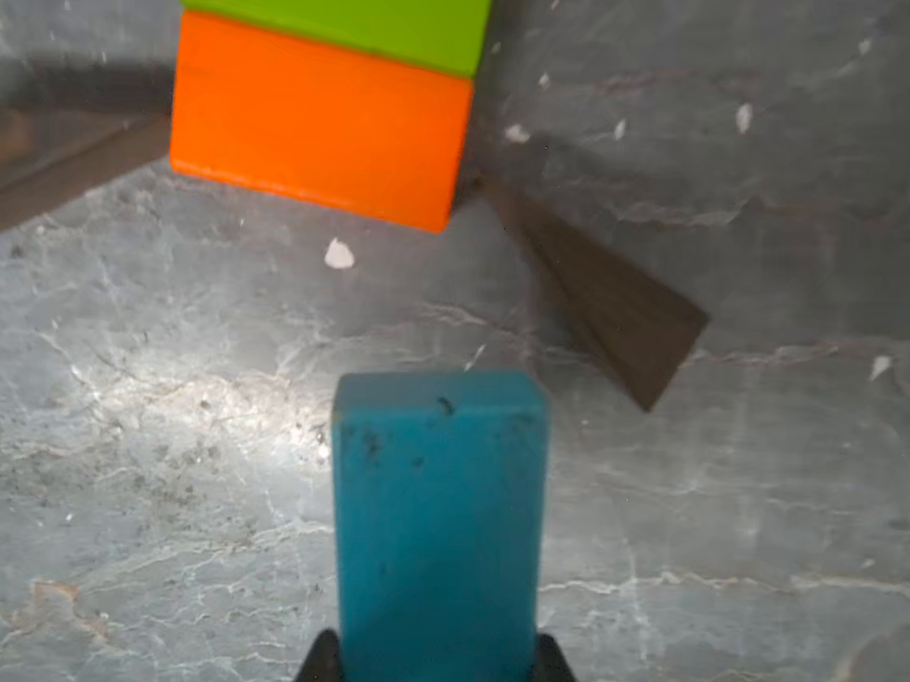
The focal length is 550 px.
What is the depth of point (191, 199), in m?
0.14
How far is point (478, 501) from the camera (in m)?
0.07
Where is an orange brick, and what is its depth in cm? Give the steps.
Position in the image: (298, 117)
Edges: (175, 88), (460, 155)
Apparent span = √((460 - 175)² + (155 - 88)²) = 293 px
Actual span ≈ 5.9 cm
Depth = focal length × actual span / apparent span = 550 × 5.9 / 293 = 11.1 cm
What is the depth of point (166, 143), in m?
0.13
